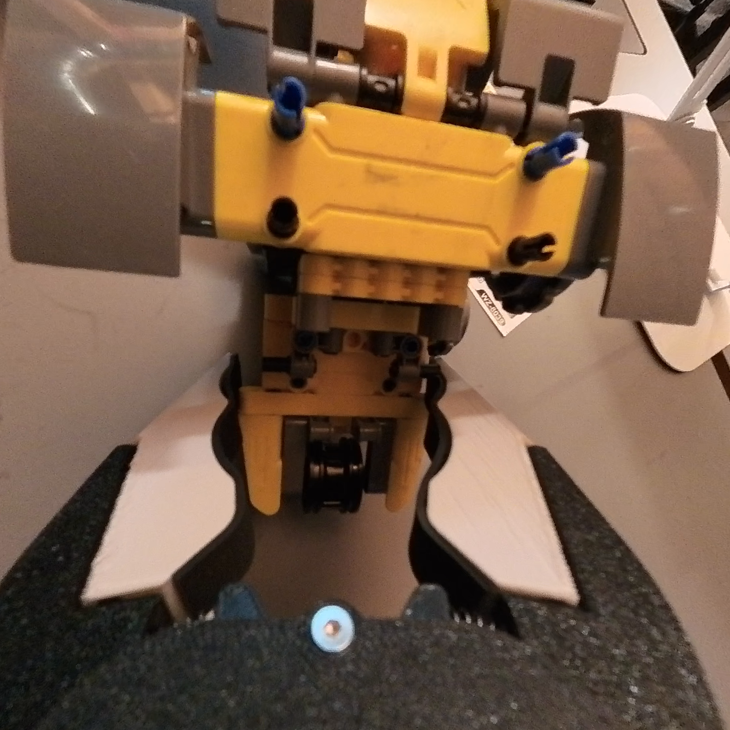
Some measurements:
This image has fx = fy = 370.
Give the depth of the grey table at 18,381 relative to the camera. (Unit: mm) 130 mm
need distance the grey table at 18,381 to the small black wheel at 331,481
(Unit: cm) 12.3 cm
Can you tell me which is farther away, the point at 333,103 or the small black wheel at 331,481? The small black wheel at 331,481
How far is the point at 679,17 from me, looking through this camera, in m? 1.903 m
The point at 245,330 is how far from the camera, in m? 0.170 m
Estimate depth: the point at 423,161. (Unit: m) 0.078 m
